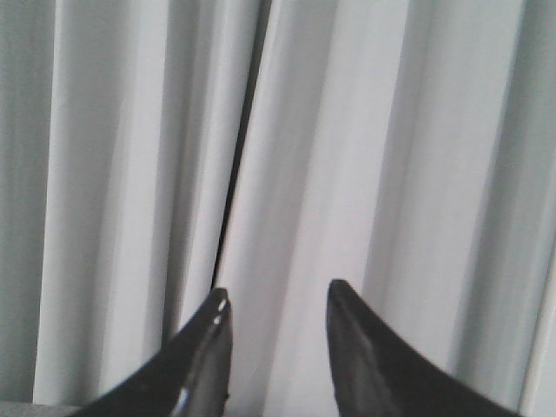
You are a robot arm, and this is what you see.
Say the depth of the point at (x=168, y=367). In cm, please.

The camera is 7.5cm from the point at (x=168, y=367).

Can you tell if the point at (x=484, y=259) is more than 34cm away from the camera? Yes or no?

Yes

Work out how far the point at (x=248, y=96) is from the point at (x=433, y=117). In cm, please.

Straight line: 28.3cm.

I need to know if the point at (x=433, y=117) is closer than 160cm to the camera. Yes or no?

Yes

